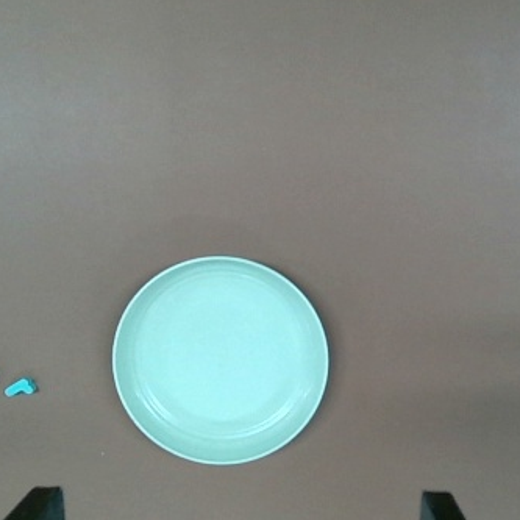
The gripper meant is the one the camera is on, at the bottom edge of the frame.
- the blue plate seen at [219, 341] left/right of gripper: Left.
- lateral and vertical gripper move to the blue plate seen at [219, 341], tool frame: 0.050 meters to the left, 0.040 meters down.
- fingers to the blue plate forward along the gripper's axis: 0.406 meters.
